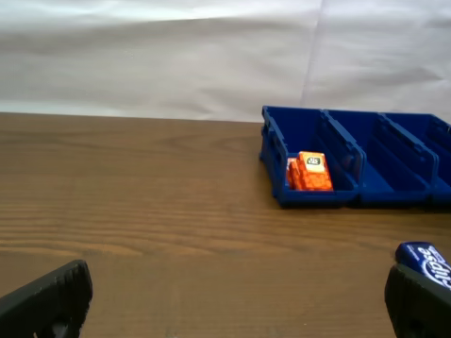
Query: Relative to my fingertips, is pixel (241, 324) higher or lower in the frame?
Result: lower
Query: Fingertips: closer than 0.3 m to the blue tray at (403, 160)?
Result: no
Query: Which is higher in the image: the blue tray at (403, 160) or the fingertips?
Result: the blue tray at (403, 160)
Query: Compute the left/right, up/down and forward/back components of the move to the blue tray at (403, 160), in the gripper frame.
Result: right: 0.222 m, down: 0.109 m, forward: 0.338 m
